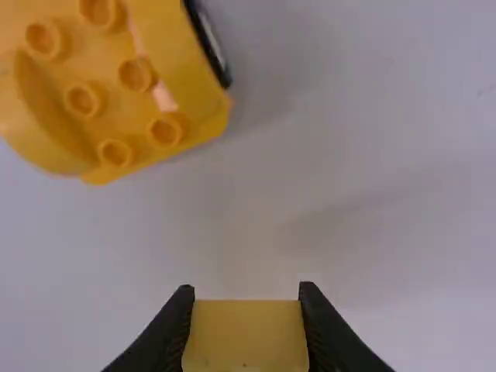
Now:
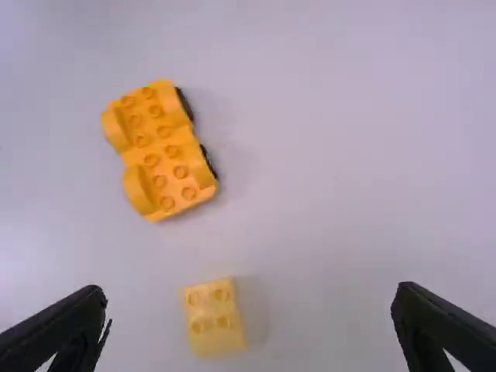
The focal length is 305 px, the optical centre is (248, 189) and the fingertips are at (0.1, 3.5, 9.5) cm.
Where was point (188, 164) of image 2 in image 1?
[154, 61]
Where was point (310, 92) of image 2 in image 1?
out of view
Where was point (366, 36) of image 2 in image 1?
out of view
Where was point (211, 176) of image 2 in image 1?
[217, 86]
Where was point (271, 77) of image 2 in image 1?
out of view
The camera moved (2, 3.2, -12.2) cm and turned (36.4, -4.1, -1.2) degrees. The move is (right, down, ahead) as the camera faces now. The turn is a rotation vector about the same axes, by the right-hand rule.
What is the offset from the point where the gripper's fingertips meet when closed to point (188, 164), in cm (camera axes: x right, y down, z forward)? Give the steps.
Same point in image 1: (154, 61)
Lens distortion: small
With the camera's turn undone = (154, 61) rotated by (-36.4, 4.1, 1.2) degrees = (183, 262)
Shift in y = 262 − 164 = 98 px
Pixels from centre = 262 − 189 = 73 px
Depth = (focal length × move down − pixels from centre × move ahead) / shift = (305 × 3.2 − 73 × (-12.2)) / 98 = (976 − (-890.6)) / 98 = 1866.6 / 98 = 19.0 cm
Right of the camera = (x − centre x) × depth / focal length = (188 − 248) × 19.0 / 305 = -3.7 cm
Down from the camera = (y − centre y) × depth / focal length = (164 − 189) × 19.0 / 305 = -1.6 cm
From the fingertips = (right, down, depth) − fingertips = (-3.7, -1.6, 19.0) − (0.1, 3.5, 9.5) = (-3.8, -5.1, 9.5) cm
Between the fingers? no
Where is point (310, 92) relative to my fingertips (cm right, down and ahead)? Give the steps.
Same point in image 1: out of view, so can't triangulate
Estimated depth ≈ 23.1 cm
Right of the camera = (x − centre x) × depth / focal length = (310 − 248) × 23.1 / 305 = 4.7 cm
Down from the camera = (y − centre y) × depth / focal length = (92 − 189) × 23.1 / 305 = -7.3 cm
From the fingertips = (right, down, depth) − fingertips = (4.7, -7.3, 23.1) − (0.1, 3.5, 9.5) = (4.6, -10.8, 13.6) cm
Between the fingers? no
